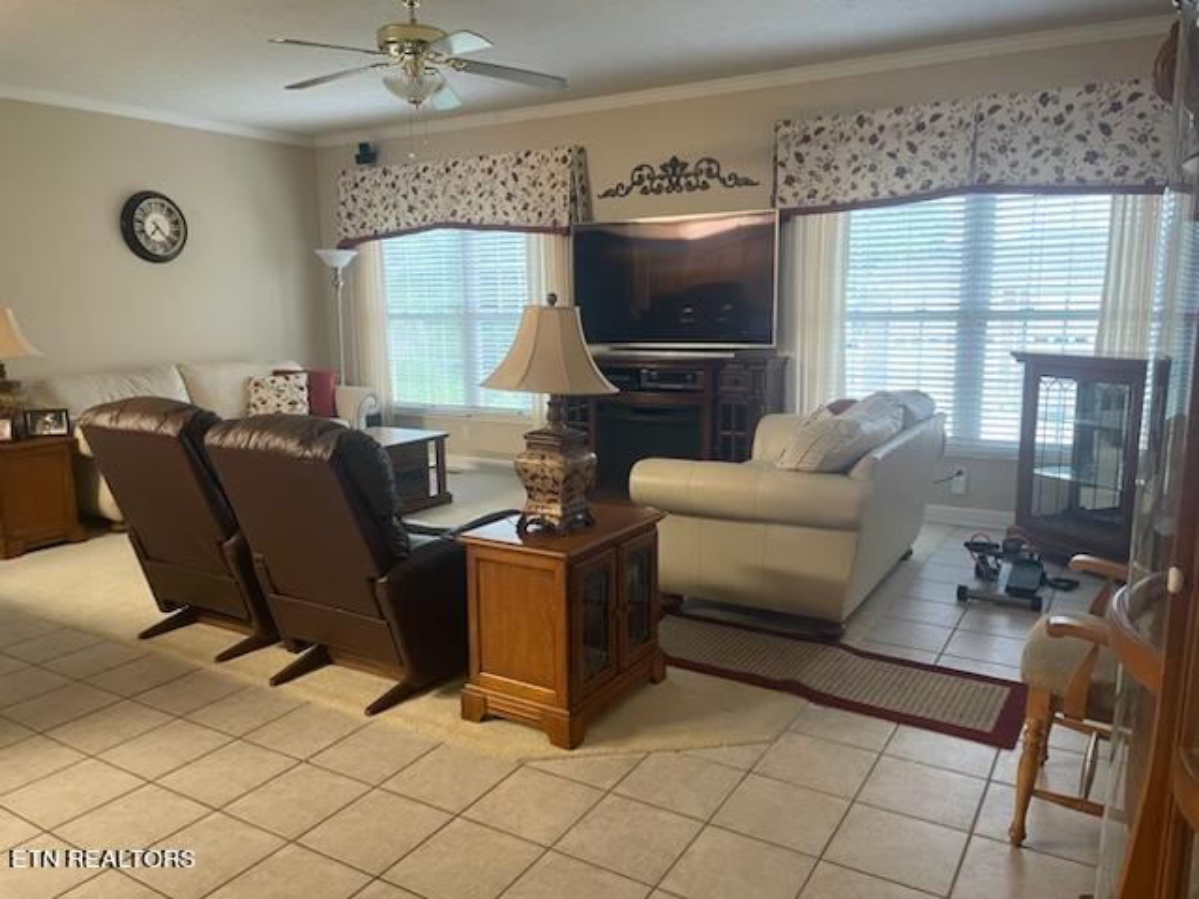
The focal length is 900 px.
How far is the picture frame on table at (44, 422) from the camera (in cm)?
503.9
